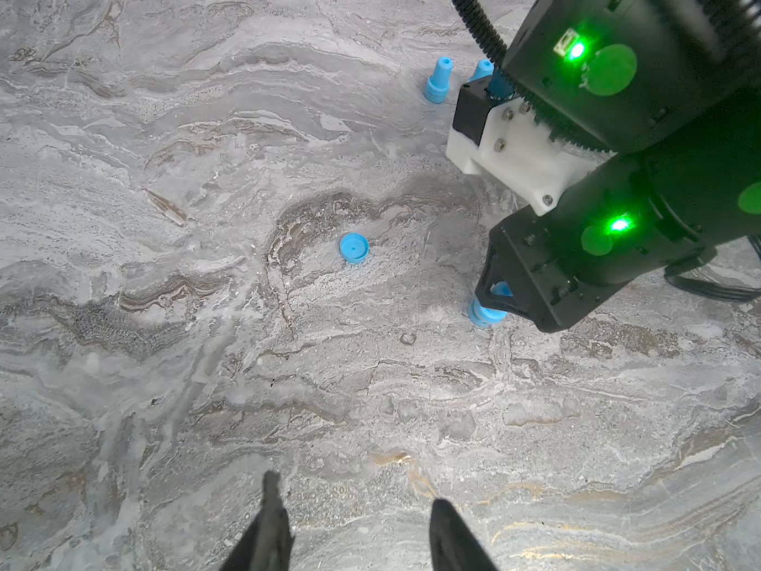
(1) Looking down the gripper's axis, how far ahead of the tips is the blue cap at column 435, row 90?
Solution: 0.415 m
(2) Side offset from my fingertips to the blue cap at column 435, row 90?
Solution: right by 0.086 m
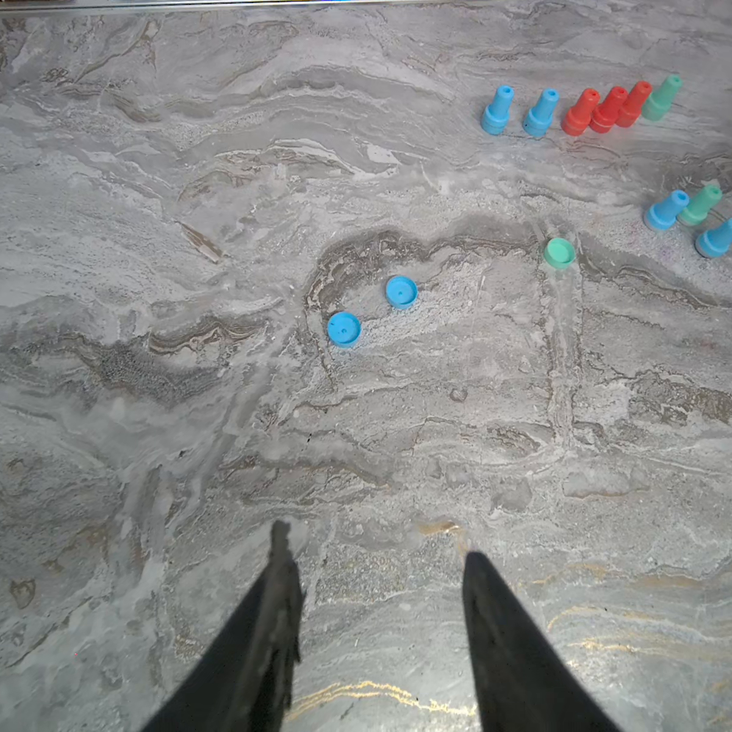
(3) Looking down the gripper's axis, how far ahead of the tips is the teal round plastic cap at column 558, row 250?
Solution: 0.311 m
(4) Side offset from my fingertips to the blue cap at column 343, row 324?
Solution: left by 0.030 m
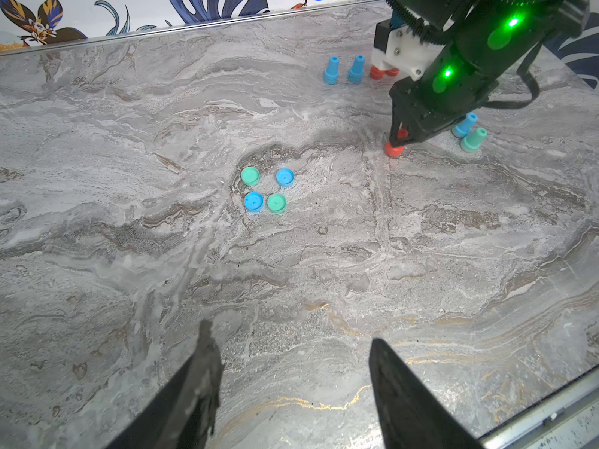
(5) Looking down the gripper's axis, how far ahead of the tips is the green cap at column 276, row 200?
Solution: 0.257 m
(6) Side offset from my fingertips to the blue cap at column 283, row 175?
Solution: left by 0.016 m
